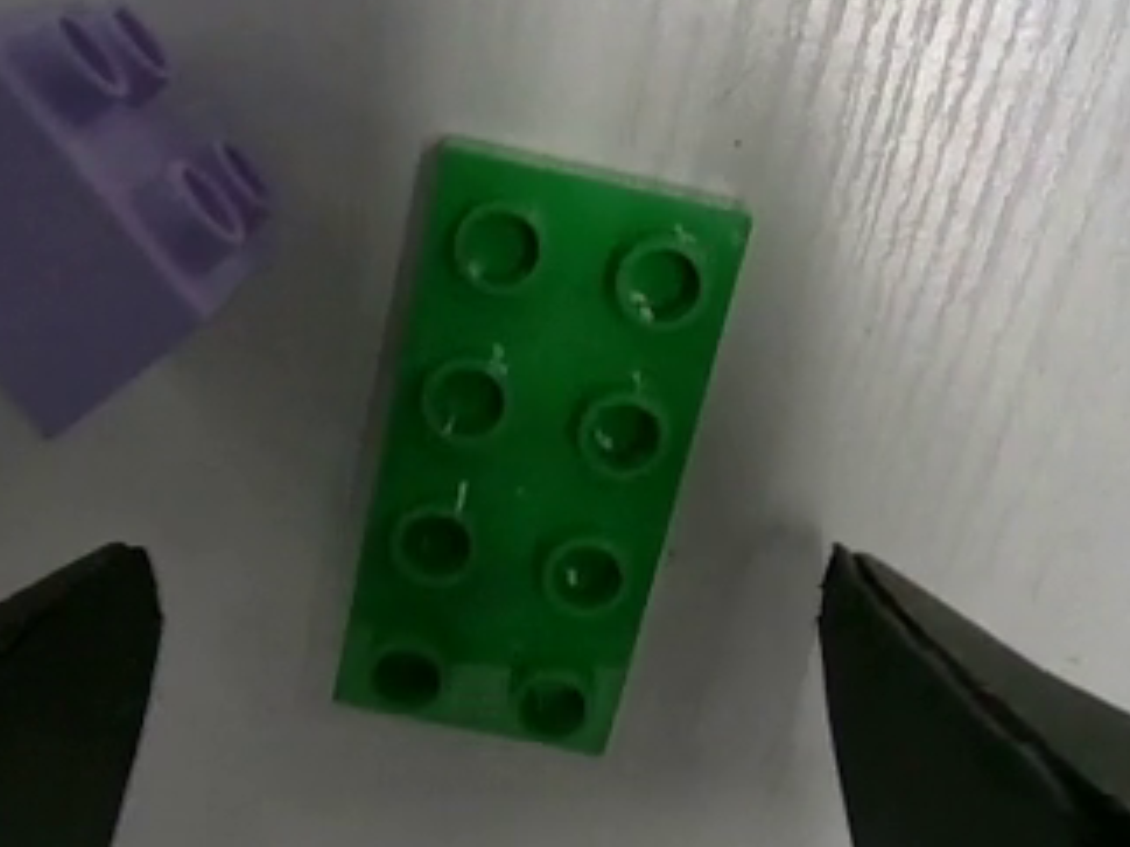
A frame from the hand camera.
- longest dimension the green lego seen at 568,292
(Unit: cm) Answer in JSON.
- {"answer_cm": 6.3}
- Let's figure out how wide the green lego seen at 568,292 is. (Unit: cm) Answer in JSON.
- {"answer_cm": 3.1}
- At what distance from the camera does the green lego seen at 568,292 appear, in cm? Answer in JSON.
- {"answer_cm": 13.9}
